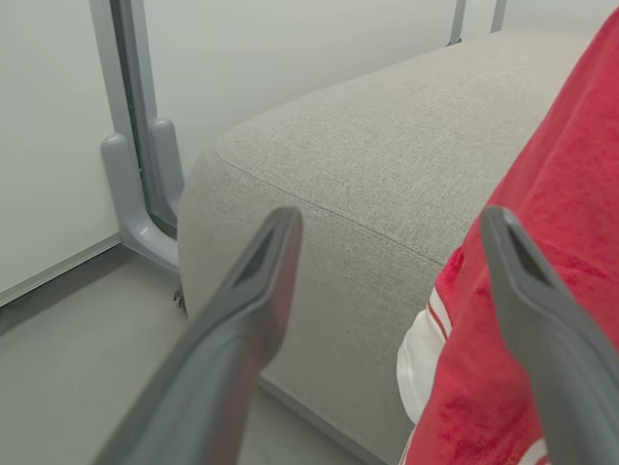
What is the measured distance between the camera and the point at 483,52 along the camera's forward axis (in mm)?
753

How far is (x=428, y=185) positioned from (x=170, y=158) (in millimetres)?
556

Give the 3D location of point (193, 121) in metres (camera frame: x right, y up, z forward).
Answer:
(-0.195, 0.193, 0.856)

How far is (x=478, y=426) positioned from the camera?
198mm

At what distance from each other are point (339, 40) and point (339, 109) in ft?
1.911

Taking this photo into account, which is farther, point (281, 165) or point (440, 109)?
point (440, 109)

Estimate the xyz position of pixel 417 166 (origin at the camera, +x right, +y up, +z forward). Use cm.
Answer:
(9.9, 6.0, 42.6)

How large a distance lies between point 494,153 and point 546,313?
0.397 meters

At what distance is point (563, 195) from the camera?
15.6cm

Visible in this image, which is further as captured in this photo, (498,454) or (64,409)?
(64,409)

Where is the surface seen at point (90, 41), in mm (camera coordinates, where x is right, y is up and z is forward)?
(-286, 254, 667)

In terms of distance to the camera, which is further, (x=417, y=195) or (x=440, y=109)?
(x=440, y=109)

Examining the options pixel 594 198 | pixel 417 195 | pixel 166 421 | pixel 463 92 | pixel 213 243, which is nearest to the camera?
pixel 166 421

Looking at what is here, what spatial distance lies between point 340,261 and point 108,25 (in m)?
0.506

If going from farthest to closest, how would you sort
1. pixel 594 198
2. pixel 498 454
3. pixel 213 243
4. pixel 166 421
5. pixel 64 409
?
1. pixel 64 409
2. pixel 213 243
3. pixel 498 454
4. pixel 594 198
5. pixel 166 421

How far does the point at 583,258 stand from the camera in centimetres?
15.2

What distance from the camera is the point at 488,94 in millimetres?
552

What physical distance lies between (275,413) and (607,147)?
58.5 centimetres

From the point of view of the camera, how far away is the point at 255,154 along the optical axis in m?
0.489

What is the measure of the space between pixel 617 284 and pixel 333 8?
0.970m

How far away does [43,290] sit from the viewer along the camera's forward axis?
847mm

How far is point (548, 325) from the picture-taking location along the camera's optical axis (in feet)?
0.225

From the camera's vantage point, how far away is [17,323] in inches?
31.18
